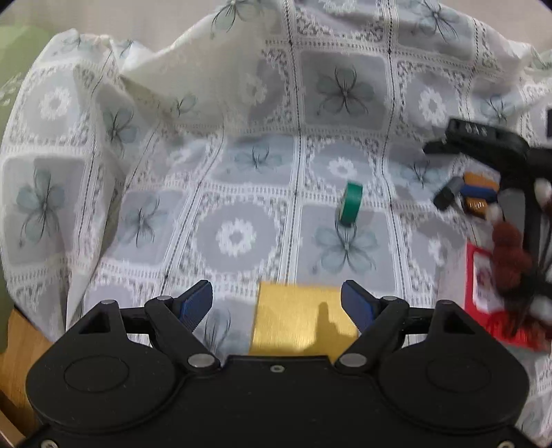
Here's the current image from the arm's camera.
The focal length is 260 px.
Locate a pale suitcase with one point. not visible
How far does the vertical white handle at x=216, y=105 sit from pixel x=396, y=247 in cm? not found
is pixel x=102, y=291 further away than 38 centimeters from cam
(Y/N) N
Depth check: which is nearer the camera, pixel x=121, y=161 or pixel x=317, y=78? pixel x=317, y=78
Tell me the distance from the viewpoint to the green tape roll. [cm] 26.9 centimeters
